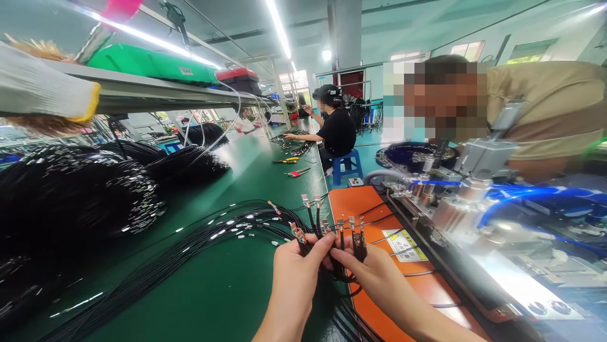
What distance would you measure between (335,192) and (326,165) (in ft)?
5.257

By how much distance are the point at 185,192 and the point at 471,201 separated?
95.6 cm

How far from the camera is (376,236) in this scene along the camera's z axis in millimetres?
338

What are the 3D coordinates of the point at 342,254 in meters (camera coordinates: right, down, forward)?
(0.049, 0.143, 0.199)

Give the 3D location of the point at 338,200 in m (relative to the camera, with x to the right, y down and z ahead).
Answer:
(0.103, 0.116, 0.478)

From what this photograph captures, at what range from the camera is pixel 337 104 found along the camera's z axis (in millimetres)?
1304

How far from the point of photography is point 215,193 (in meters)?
0.683

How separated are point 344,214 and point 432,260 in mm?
201

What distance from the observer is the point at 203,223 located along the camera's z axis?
1.594ft

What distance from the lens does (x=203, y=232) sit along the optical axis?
0.434m

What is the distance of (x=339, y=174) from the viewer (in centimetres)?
179.7

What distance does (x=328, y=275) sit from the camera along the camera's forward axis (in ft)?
0.711

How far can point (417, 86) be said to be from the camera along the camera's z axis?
0.483 meters

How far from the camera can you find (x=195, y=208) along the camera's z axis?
0.578m

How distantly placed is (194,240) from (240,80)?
3.497ft

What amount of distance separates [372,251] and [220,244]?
1.237 feet

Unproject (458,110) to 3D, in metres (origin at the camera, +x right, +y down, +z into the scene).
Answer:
(0.435, -0.236, 0.428)
